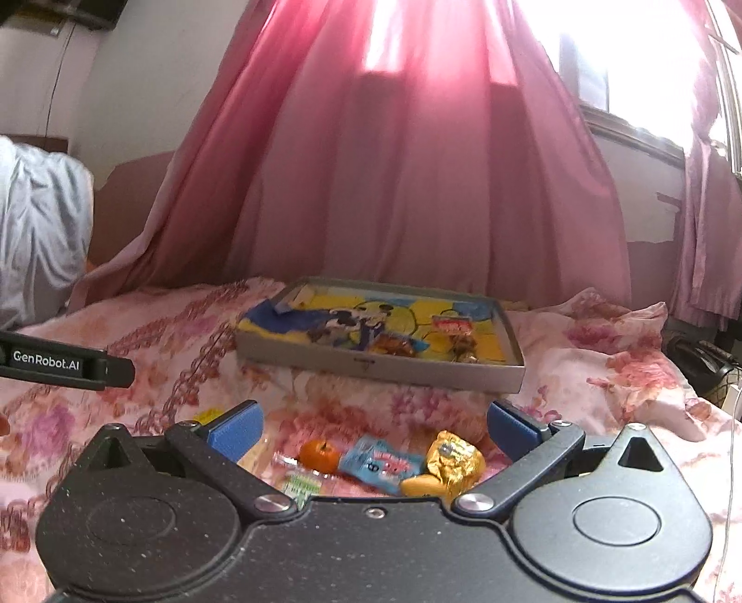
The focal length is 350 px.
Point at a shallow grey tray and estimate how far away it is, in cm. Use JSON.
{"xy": [371, 367], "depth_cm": 38.7}
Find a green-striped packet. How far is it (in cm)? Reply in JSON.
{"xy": [302, 485], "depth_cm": 25.8}
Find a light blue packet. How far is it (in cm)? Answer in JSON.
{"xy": [381, 464], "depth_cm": 31.4}
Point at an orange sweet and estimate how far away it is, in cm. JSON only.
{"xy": [319, 456], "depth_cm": 30.4}
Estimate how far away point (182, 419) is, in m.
0.330
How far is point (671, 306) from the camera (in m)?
0.654
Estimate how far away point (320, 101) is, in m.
0.632
